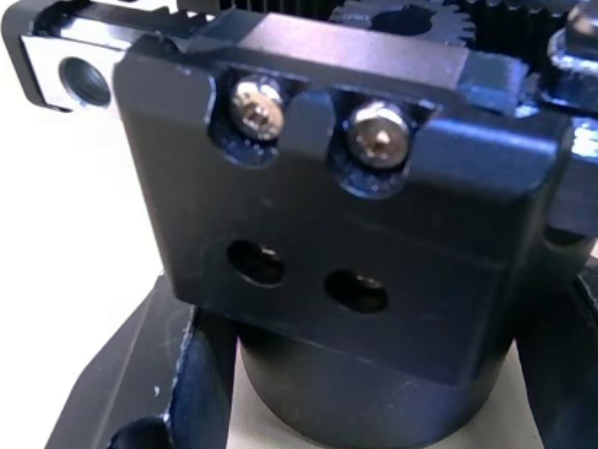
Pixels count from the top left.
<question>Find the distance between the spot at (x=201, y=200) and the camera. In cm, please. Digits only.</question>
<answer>5.4</answer>
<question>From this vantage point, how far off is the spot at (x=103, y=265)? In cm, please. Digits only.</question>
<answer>11.8</answer>
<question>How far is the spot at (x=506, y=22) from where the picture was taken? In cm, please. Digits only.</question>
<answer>6.8</answer>
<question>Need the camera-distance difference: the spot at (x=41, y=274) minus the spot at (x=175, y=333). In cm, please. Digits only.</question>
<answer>4.9</answer>
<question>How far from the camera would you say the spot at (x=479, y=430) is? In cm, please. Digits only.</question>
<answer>9.2</answer>
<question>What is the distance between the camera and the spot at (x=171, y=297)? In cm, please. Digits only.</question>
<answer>7.3</answer>
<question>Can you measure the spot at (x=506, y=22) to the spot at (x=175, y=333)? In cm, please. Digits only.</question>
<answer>5.4</answer>
